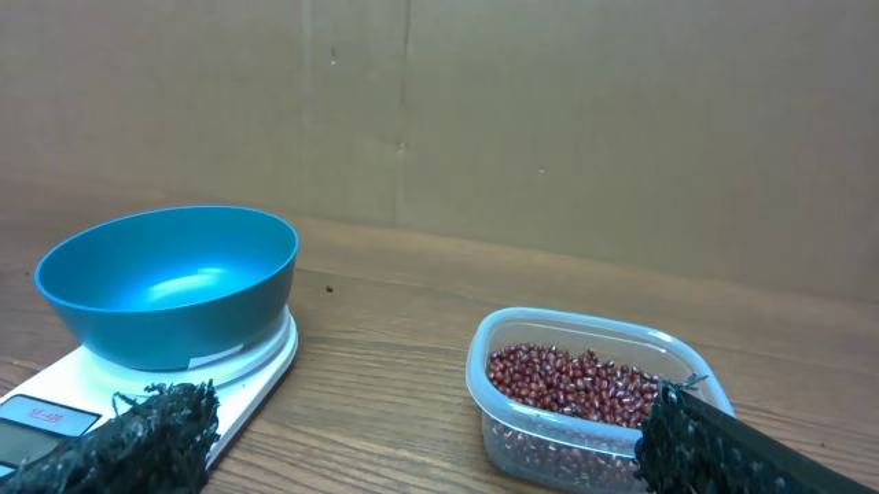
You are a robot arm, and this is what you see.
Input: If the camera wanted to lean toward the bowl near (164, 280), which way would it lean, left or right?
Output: left
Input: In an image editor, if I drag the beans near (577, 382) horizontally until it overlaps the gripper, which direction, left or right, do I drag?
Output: left
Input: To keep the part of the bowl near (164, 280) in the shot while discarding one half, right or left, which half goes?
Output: right
